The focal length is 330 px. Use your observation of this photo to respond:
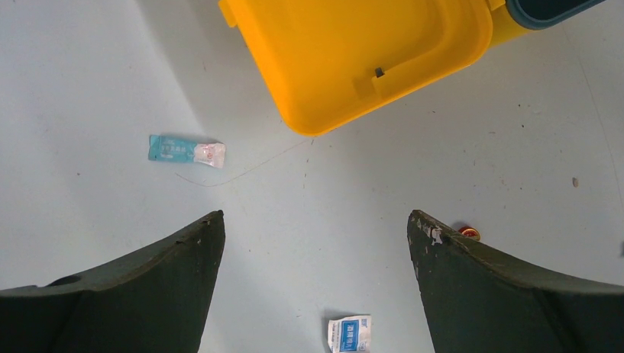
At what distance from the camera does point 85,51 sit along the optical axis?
0.31 m

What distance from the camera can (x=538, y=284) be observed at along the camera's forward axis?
0.219ft

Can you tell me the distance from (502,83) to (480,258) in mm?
320

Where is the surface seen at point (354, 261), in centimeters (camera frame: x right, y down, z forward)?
(4.6, 9.2, 35.3)

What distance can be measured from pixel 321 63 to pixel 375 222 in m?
0.18

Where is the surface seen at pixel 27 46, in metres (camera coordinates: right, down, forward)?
(-0.262, -0.120, 0.305)

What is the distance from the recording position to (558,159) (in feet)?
1.17

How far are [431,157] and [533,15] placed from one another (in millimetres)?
163

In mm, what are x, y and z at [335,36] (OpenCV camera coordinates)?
(18, -107, 252)

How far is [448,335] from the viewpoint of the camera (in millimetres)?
103

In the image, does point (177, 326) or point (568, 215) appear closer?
point (177, 326)

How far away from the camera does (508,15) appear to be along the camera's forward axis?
0.737 ft

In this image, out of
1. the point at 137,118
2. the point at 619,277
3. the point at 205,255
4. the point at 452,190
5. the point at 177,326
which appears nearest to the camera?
the point at 177,326

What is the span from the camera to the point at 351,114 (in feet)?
0.81

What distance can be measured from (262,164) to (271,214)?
53 millimetres

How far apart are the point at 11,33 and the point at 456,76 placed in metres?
0.43

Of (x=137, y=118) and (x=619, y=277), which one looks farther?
(x=619, y=277)

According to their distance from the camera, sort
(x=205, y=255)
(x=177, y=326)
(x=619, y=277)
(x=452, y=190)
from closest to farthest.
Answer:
1. (x=177, y=326)
2. (x=205, y=255)
3. (x=452, y=190)
4. (x=619, y=277)

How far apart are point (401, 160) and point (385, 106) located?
0.193 ft

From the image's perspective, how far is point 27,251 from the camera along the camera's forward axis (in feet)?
1.07

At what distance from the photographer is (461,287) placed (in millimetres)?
93

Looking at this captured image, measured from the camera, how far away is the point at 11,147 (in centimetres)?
31.5

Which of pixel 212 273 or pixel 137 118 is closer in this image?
pixel 212 273
